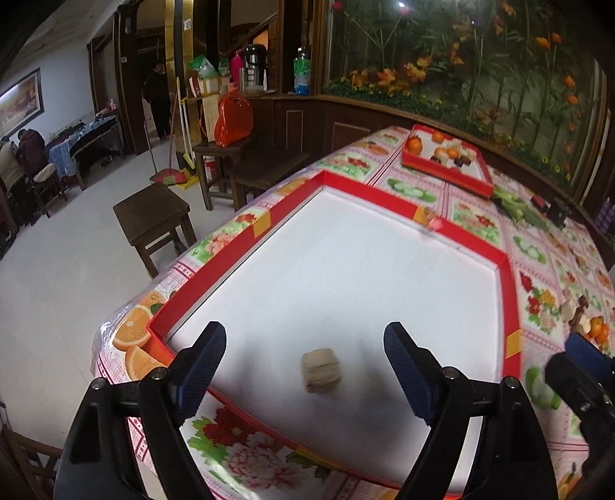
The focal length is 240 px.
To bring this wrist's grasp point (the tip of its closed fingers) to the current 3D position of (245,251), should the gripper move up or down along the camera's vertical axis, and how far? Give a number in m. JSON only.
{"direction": "up", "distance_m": 0.041}

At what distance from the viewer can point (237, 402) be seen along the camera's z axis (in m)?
0.111

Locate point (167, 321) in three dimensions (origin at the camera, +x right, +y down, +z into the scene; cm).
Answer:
(-8.5, 3.8, 12.6)

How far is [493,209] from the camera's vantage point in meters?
0.292

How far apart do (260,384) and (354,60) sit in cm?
132.6

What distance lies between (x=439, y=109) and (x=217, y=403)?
1.280 metres

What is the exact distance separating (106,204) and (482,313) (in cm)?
234.0

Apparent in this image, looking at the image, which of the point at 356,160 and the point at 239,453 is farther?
the point at 356,160

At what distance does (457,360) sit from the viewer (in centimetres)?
13.0

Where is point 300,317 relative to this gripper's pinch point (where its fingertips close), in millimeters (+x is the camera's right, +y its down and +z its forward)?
(-3, 3, 21)

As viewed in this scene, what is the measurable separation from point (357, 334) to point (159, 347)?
0.430ft

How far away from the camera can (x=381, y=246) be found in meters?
0.204

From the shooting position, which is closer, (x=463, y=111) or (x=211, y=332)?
(x=211, y=332)

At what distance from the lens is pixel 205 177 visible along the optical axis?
119.3 cm

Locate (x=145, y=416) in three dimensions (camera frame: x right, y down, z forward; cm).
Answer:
(-4.6, 4.5, 4.6)

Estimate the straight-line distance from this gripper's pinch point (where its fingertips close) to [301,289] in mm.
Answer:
40

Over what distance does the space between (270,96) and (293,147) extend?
1.067ft

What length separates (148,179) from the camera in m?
1.700

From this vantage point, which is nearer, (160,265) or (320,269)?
(320,269)

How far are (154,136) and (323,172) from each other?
3647 mm

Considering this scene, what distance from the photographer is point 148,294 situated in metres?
0.152

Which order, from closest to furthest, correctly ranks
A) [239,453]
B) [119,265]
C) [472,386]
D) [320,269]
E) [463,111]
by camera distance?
[472,386] < [239,453] < [320,269] < [463,111] < [119,265]

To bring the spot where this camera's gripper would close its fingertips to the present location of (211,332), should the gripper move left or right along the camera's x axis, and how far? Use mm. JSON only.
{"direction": "left", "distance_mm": 41}

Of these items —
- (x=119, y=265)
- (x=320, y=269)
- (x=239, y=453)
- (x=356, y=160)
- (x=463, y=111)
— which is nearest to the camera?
(x=239, y=453)

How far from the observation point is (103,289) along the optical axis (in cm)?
90.2

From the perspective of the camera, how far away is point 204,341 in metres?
0.090

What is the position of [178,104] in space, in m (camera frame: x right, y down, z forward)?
(-0.875, -1.084, 1.213)
